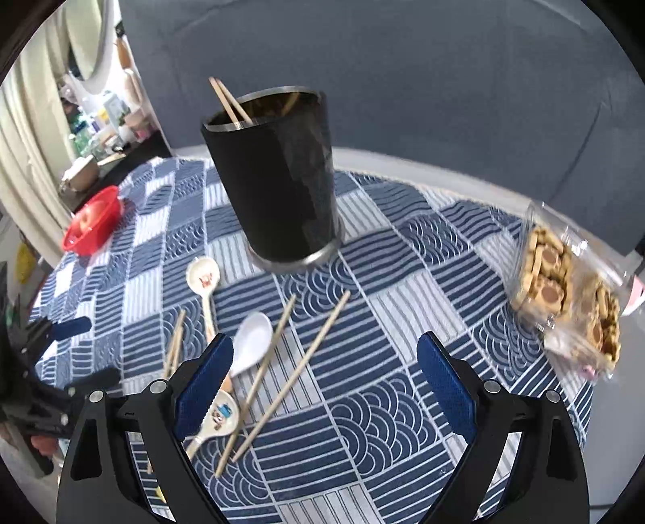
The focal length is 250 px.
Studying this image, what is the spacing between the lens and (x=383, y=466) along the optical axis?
142 mm

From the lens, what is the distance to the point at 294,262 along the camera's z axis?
253mm

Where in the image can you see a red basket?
[93, 222]

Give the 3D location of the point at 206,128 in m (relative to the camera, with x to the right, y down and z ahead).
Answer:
(-0.087, -0.105, 0.151)

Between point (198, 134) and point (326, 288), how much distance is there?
0.527m

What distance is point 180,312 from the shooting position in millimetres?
243

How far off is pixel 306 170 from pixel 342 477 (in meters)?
0.240

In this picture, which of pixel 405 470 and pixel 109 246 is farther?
pixel 109 246

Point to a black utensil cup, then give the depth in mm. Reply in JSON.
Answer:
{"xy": [278, 177], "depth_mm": 172}

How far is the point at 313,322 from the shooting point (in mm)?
223

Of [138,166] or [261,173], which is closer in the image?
[261,173]

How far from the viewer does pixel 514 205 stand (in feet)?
0.935

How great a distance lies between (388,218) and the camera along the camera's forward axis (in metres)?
0.291

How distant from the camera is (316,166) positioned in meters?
0.182

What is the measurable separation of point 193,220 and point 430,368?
1.179 ft

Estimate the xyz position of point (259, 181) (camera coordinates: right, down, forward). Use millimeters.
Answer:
(-46, -64, 173)

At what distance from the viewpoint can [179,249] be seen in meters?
0.300

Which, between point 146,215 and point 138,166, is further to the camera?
point 138,166

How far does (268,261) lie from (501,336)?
0.250m
